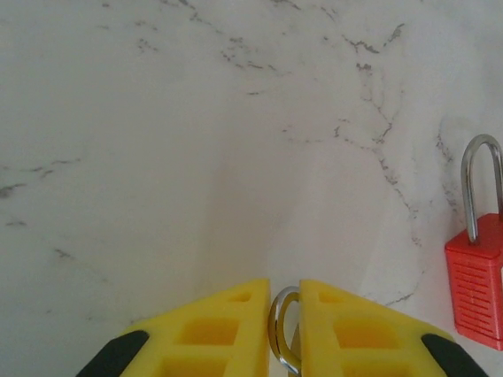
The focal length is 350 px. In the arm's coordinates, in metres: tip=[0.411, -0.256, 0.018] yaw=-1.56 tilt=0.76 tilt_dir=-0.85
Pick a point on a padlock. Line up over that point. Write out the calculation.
Padlock: pixel (492, 257)
Where the gripper would land: (278, 293)
Gap right in the image ≈ 0.087 m
Gap up in the image ≈ 0.003 m
Image right, in the arm's axes = (cos(yaw), sin(yaw)) = (cos(-1.56), sin(-1.56)) = (0.011, -1.000)
Image up, in the arm's axes = (-sin(yaw), cos(yaw)) = (1.000, 0.011)
Move = gap right × image right + gap up × image up = 0.087 × (0.011, -1.000) + 0.003 × (1.000, 0.011) = (0.004, -0.087) m
Target = tip + move = (0.411, -0.256) + (0.004, -0.087) = (0.415, -0.343) m
Distance to move = √(0.004² + (-0.087)²) = 0.087 m
Lined up before the move (within 0.02 m)? 0.087 ≥ 0.02, so no
